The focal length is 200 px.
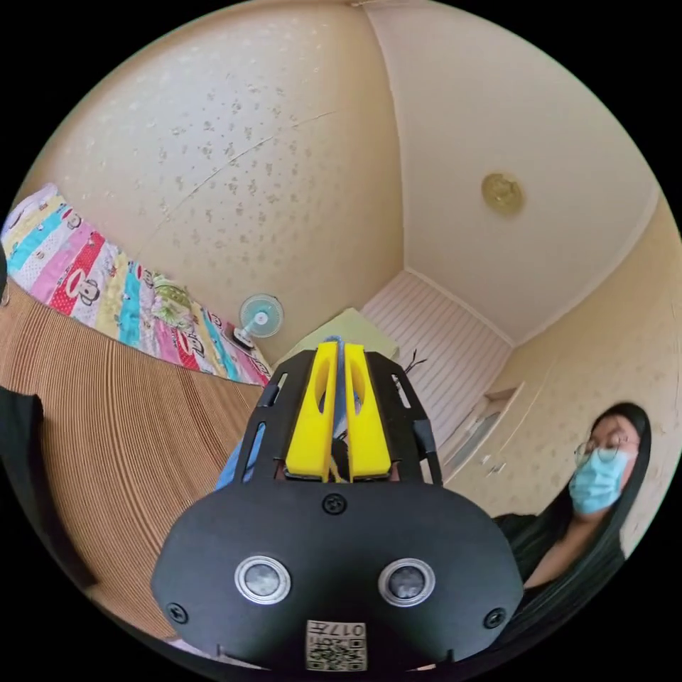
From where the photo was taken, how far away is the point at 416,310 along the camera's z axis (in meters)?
2.948

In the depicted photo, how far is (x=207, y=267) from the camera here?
122.0 cm

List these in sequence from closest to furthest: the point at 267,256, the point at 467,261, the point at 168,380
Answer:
the point at 168,380, the point at 267,256, the point at 467,261

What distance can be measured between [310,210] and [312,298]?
98.9 cm

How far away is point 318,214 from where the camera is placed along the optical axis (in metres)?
1.568

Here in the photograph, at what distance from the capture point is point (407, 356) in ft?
9.040

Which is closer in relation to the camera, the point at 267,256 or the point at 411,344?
the point at 267,256

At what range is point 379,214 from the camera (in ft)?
6.716

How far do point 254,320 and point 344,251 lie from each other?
4.140 ft

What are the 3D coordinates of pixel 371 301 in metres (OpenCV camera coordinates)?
(0.438, -0.746, 3.117)

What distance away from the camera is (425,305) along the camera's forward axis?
9.665 feet

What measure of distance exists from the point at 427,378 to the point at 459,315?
1.140 m

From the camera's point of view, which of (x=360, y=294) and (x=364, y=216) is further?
(x=360, y=294)

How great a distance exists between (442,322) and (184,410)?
311.0cm

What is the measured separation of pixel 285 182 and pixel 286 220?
1.045 ft

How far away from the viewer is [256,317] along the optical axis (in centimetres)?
153.9

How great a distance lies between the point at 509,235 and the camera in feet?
4.783

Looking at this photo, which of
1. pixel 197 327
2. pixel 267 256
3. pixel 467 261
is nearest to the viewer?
pixel 197 327

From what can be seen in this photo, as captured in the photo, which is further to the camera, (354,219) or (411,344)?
(411,344)

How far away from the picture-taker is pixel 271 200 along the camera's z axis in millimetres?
1218

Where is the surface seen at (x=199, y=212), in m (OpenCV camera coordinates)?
(-0.955, -0.892, 0.923)

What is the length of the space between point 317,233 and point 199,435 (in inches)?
71.78

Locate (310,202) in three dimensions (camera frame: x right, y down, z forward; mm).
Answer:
(-287, -1251, 1431)
